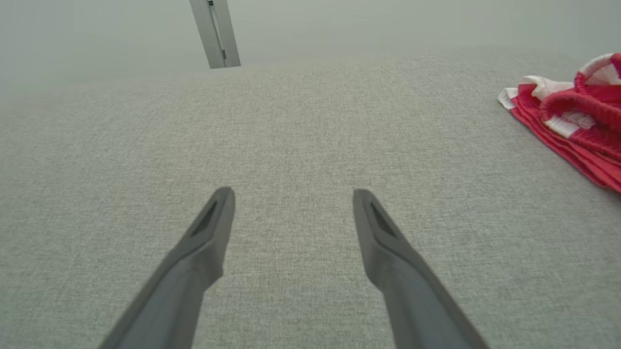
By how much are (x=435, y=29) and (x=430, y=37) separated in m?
0.019

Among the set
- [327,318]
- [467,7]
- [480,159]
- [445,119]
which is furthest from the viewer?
[467,7]

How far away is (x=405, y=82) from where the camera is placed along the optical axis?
1.047 ft

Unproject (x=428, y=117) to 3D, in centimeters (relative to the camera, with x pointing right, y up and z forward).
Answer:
(10.0, 4.9, 26.6)

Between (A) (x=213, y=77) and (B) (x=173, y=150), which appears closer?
(B) (x=173, y=150)

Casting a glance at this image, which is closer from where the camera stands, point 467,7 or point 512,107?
point 512,107

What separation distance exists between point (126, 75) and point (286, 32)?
416 millimetres

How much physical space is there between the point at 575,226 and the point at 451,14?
612 millimetres

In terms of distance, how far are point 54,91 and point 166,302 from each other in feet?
1.684

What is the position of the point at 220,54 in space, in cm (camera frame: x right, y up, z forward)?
(-21.5, 28.8, 69.6)

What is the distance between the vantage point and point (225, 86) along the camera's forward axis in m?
0.346

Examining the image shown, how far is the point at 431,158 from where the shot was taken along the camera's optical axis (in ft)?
0.742

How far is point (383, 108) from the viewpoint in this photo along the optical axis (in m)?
0.279

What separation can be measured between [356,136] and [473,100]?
12.1cm

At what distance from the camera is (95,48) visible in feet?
2.169

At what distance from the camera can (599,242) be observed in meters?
0.175

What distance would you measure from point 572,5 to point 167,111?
32.69 inches

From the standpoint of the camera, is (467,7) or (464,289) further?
(467,7)

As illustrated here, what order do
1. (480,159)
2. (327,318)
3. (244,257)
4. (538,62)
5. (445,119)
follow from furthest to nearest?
(538,62) → (445,119) → (480,159) → (244,257) → (327,318)

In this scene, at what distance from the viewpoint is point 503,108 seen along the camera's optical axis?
0.894 ft

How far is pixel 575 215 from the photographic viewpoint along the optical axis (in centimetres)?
18.8

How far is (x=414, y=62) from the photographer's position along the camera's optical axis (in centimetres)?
36.6

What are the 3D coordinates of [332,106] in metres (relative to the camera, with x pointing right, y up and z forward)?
(0.021, 0.065, 0.287)
